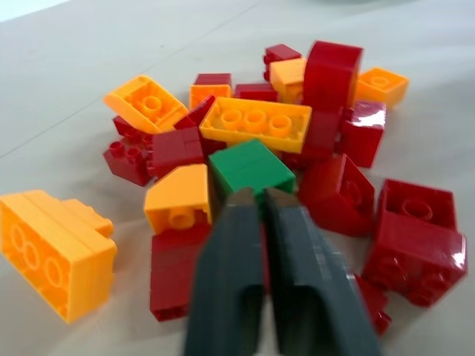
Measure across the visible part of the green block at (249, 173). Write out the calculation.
Physical span ≈ 3.1 cm
Edge pixels: (220, 185), (281, 162)
Span in pixels = √((281 - 220)² + (185 - 162)²) = 65 px
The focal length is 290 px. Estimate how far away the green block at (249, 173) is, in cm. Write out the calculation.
Distance from the camera = focal length × physical span / span in pixels = 290 × 3.1 / 65 = 13.8 cm
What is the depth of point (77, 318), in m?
0.127
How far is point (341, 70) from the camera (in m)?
0.162
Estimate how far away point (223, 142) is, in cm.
17.1
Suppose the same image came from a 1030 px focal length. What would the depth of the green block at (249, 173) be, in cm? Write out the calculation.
Distance from the camera = focal length × physical span / span in pixels = 1030 × 3.1 / 65 = 49.1 cm
